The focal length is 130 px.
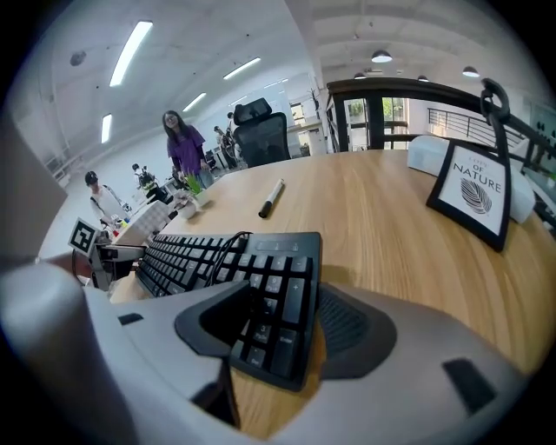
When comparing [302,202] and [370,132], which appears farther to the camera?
[370,132]

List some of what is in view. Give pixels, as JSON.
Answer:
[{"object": "cable", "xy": [224, 246]}]

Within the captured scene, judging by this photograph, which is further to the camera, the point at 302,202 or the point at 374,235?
the point at 302,202

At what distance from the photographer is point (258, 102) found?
2.892ft

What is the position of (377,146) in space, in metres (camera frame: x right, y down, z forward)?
(0.402, -0.306, 0.442)

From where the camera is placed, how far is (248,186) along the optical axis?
410 mm

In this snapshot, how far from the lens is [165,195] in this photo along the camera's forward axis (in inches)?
134.33

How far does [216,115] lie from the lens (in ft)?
13.156

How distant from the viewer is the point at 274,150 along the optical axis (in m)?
1.142

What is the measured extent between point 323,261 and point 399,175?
0.282m

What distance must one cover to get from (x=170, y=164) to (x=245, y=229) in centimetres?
608.6

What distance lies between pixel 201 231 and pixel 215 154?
605.1cm

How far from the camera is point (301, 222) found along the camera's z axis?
0.211 metres

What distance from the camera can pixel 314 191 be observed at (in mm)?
274

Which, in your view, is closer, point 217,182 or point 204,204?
point 204,204

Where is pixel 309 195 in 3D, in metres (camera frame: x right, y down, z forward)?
(0.056, -0.049, 0.268)

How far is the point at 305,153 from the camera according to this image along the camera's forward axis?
9.379 ft

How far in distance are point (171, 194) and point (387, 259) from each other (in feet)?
18.014
